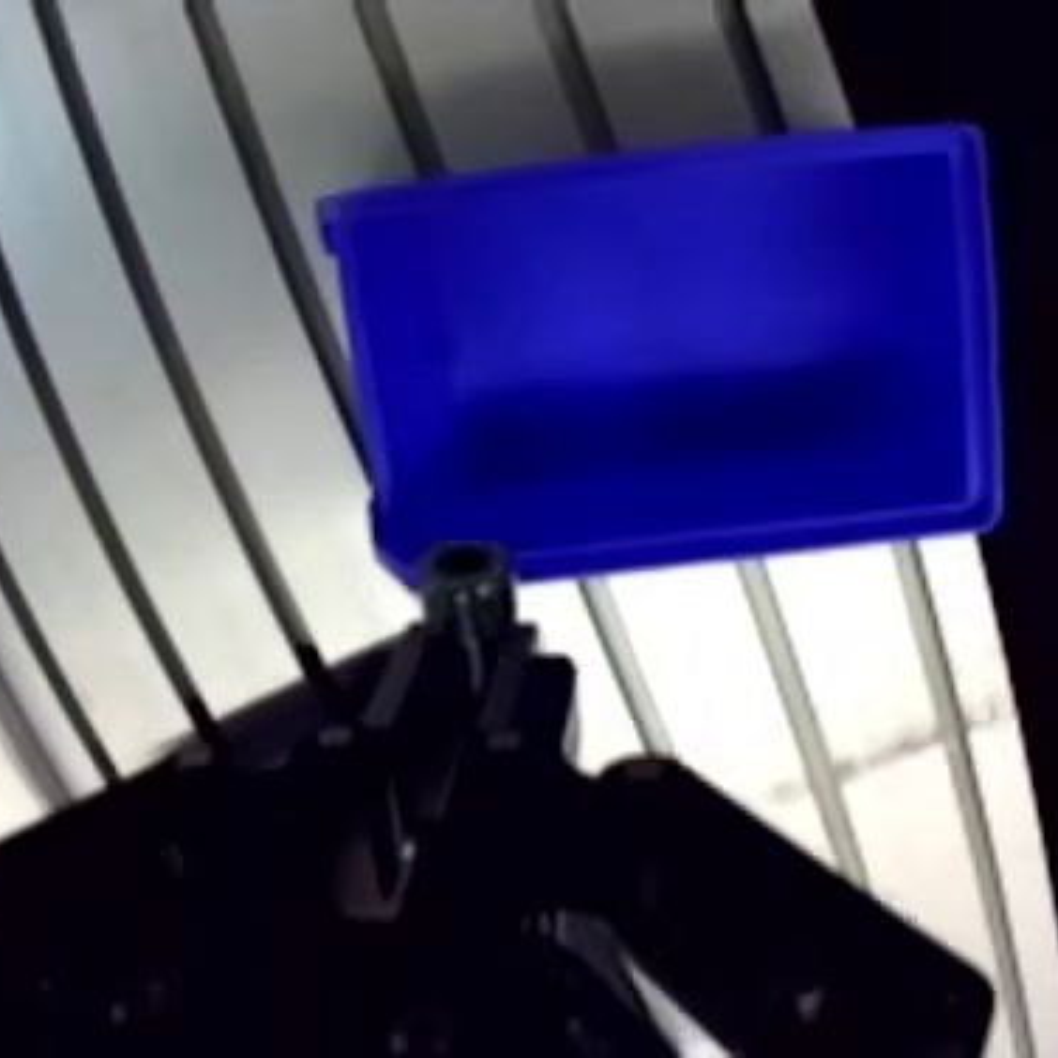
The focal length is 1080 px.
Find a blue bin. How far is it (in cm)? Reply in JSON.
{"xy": [673, 339], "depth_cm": 32.2}
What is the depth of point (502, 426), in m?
0.327
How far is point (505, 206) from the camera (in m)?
0.304
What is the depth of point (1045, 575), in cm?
137.0
